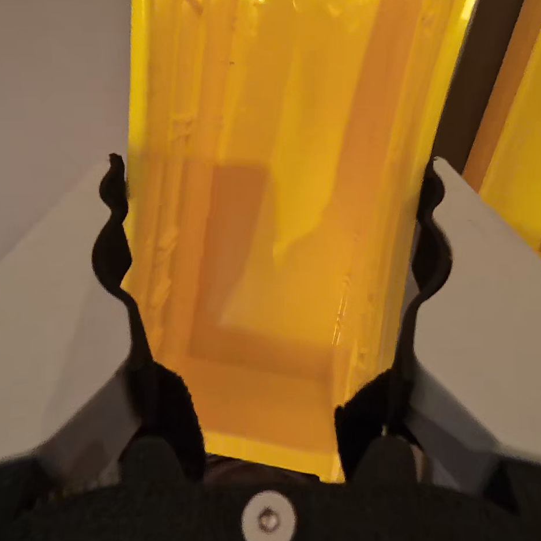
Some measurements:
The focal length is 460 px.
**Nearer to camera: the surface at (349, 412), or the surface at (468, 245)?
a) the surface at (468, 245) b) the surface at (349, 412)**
a) the surface at (468, 245)

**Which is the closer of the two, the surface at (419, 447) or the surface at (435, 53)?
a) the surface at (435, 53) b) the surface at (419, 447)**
b) the surface at (419, 447)

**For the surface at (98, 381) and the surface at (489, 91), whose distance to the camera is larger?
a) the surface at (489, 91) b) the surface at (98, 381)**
a) the surface at (489, 91)

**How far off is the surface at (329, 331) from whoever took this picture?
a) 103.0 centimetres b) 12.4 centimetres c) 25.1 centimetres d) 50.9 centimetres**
c) 25.1 centimetres

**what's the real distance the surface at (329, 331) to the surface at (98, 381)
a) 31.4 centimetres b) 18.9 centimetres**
b) 18.9 centimetres

